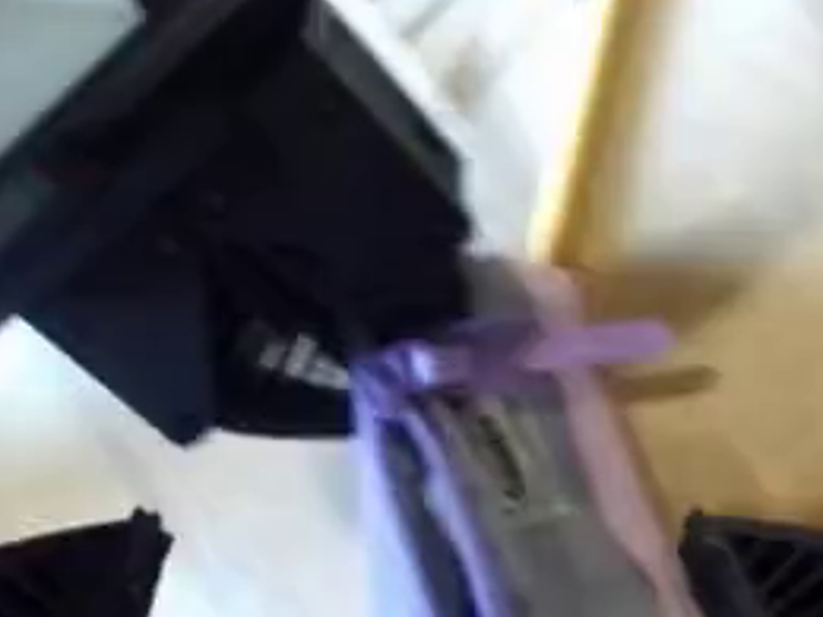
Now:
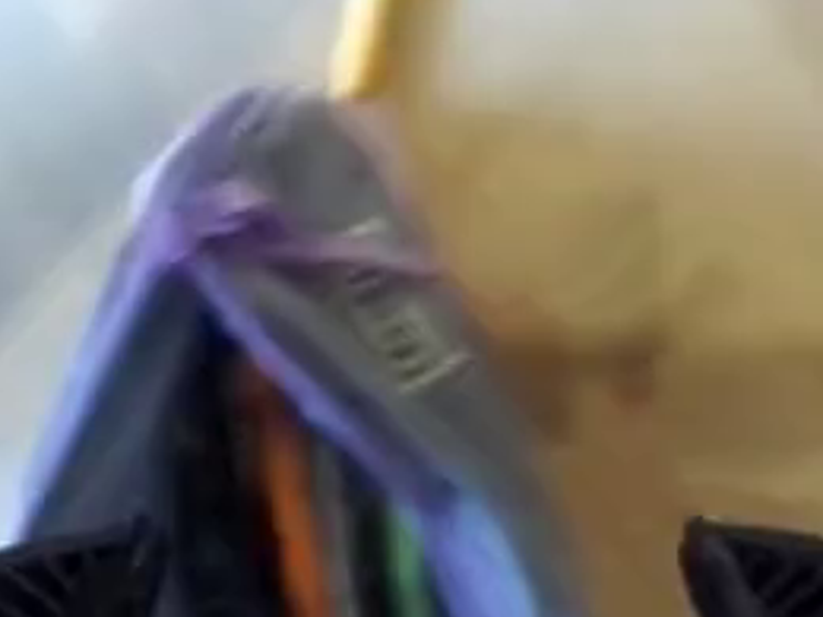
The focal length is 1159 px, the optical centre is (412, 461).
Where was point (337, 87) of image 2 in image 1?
[533, 251]
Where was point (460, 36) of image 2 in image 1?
[656, 192]
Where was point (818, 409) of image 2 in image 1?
out of view
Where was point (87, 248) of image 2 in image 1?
hidden
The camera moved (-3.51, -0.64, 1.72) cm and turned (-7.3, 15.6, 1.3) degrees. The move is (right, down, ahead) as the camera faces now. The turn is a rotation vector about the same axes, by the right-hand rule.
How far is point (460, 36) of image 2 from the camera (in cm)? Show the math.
Same point in image 1: (656, 192)
Lens distortion: small
With the camera's turn undone = (656, 192) rotated by (7.3, -15.6, -1.3) degrees = (332, 35)
Shift in x = 332 - 460 = -128 px
Pixels from centre = 332 - 412 = -80 px
Depth = (focal length * move right - pixels from centre * move ahead) / shift = (1159 * (-3.51) - (-80) * 1.72) / (-128) = (-4068.09 - (-137.6)) / (-128) = -3930.49 / (-128) = 30.7 cm
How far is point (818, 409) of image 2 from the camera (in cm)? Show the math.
Same point in image 1: out of view, so can't triangulate
Depth by eye ~ 32.1 cm
